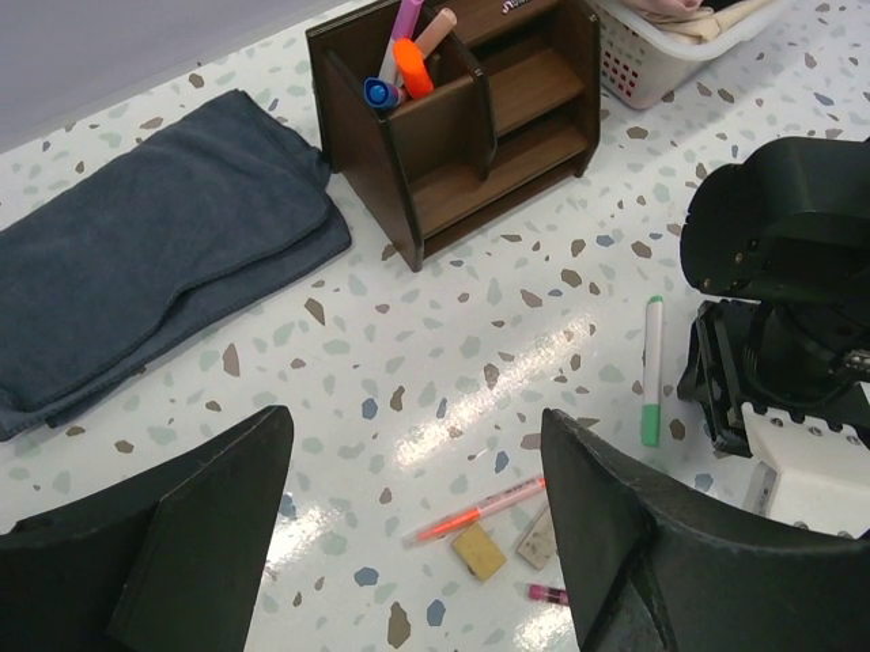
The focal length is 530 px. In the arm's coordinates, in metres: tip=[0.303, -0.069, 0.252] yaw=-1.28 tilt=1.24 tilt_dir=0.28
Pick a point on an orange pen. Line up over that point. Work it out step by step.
Orange pen: pixel (476, 511)
Where the gripper would land: (419, 498)
Error right in the image ≈ 0.039 m
Error up in the image ≈ -0.010 m
Image right, in the arm's axes = (cos(yaw), sin(yaw)) = (cos(-1.28), sin(-1.28)) = (0.287, -0.958)
Image up, in the arm's axes = (-sin(yaw), cos(yaw)) = (0.958, 0.287)
Move = error right × image right + error up × image up = 0.039 × (0.287, -0.958) + (-0.010) × (0.958, 0.287) = (0.002, -0.040) m
New position = tip + move = (0.303, -0.069) + (0.002, -0.040) = (0.305, -0.109) m
Length of the move = √(0.002² + (-0.040)²) = 0.040 m
Lined up before the move (within 0.02 m)? 0.040 ≥ 0.02, so no
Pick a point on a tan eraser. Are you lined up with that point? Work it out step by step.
Tan eraser: pixel (480, 552)
Where the gripper would land: (419, 498)
Error right in the image ≈ 0.041 m
Error up in the image ≈ -0.035 m
Image right, in the arm's axes = (cos(yaw), sin(yaw)) = (cos(-1.28), sin(-1.28)) = (0.287, -0.958)
Image up, in the arm's axes = (-sin(yaw), cos(yaw)) = (0.958, 0.287)
Move = error right × image right + error up × image up = 0.041 × (0.287, -0.958) + (-0.035) × (0.958, 0.287) = (-0.022, -0.049) m
New position = tip + move = (0.303, -0.069) + (-0.022, -0.049) = (0.281, -0.118) m
Length of the move = √((-0.022)² + (-0.049)²) = 0.054 m
Lined up (within 0.02 m)? 0.054 ≥ 0.02, so no
